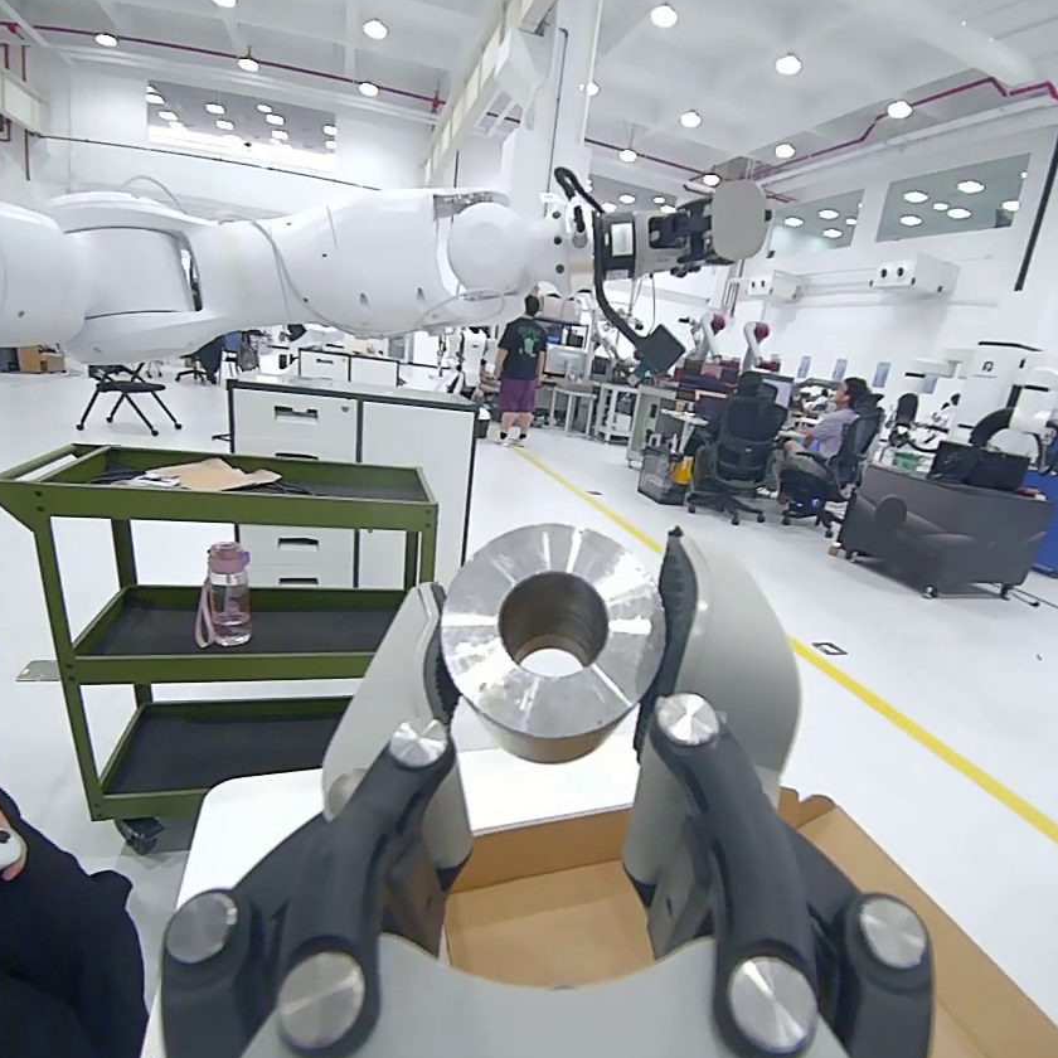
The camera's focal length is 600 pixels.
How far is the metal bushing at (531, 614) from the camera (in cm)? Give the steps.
Physical span ~ 4.1 cm
Endpoints: (473, 556), (629, 712)
Span in pixels = sqrt((629 - 473)**2 + (712 - 556)**2) = 221 px
Depth = focal length * physical span / span in pixels = 600 * 4.1 / 221 = 11.1 cm
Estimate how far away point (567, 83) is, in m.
3.816
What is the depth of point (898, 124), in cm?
505.1
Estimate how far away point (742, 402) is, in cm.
422.9
